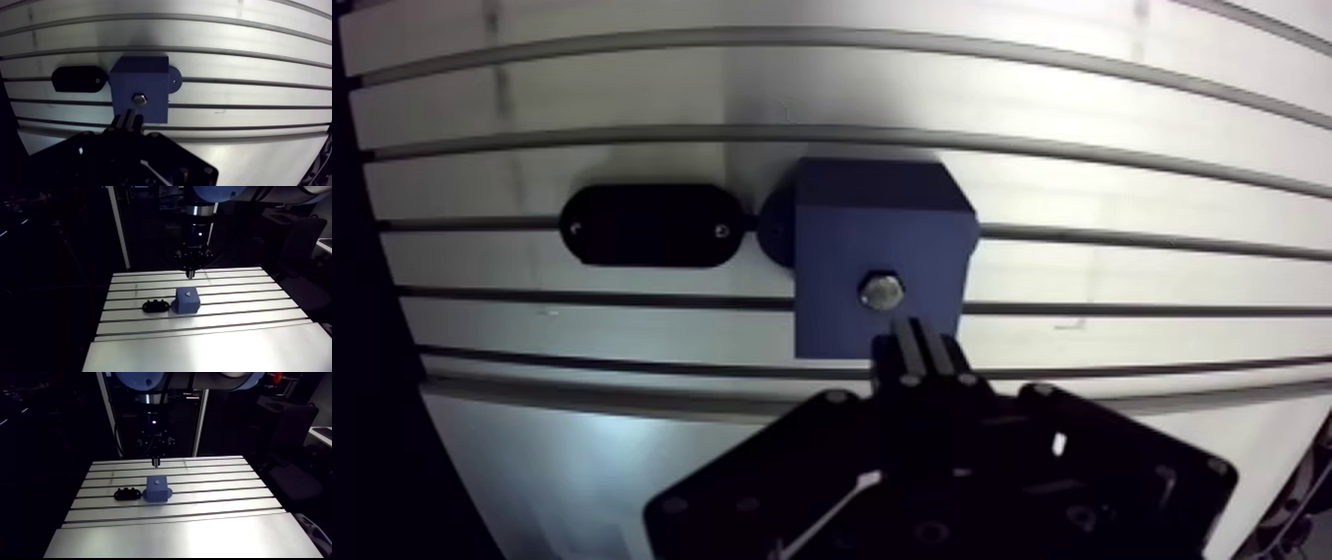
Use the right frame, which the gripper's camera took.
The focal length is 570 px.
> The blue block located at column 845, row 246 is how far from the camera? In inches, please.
It's roughly 9.3 in from the lens.
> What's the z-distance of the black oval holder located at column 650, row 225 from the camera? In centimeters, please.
It's 29.1 cm away.
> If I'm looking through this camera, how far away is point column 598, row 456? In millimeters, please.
Its depth is about 380 mm.
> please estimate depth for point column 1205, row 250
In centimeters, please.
Looks like 31.1 cm.
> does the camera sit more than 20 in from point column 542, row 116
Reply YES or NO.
NO
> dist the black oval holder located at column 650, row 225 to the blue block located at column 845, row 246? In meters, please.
Around 0.114 m, point to point.
